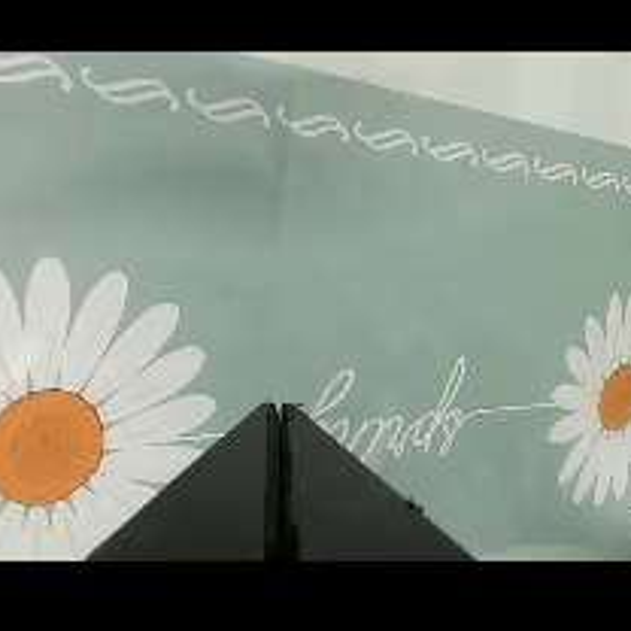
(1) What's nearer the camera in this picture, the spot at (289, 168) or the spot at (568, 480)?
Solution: the spot at (289, 168)
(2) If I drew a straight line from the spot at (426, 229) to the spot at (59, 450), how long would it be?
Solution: 16.9 cm
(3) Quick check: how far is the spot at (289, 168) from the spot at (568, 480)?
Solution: 24.3 cm
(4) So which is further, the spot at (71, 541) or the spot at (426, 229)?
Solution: the spot at (426, 229)
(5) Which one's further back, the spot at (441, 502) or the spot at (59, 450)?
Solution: the spot at (441, 502)
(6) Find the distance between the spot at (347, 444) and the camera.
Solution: 30.0 cm
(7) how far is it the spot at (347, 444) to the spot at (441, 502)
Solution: 6.9 cm
